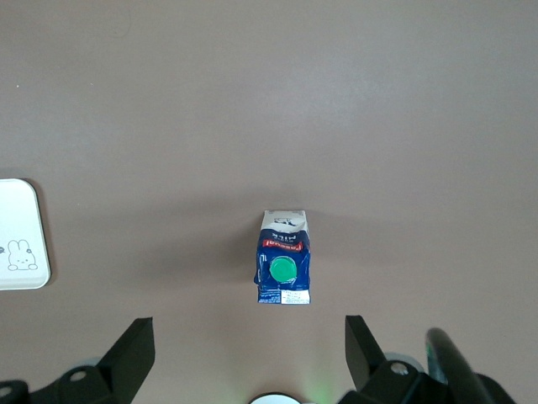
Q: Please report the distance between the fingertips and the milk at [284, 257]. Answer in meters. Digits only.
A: 0.26
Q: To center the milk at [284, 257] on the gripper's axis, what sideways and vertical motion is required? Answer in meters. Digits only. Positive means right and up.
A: 0.03, -0.04
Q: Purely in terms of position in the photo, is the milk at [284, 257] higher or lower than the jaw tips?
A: higher
